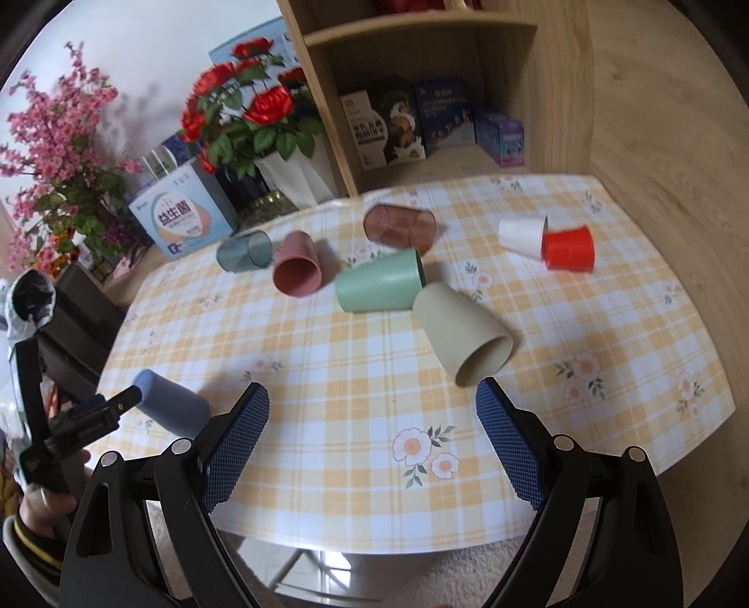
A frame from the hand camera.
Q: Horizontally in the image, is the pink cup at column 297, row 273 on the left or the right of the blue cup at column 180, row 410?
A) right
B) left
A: A) right
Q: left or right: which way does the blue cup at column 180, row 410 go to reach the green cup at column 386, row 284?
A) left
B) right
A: B) right
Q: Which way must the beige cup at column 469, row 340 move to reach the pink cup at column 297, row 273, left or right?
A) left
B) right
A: A) left
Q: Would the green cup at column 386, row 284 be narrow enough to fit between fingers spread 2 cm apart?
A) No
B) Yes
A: A) No
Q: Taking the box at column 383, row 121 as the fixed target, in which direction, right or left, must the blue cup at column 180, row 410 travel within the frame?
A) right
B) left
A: A) right
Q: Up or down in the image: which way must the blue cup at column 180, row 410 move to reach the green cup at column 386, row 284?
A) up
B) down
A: A) up
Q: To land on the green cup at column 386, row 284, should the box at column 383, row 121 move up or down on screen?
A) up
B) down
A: B) down
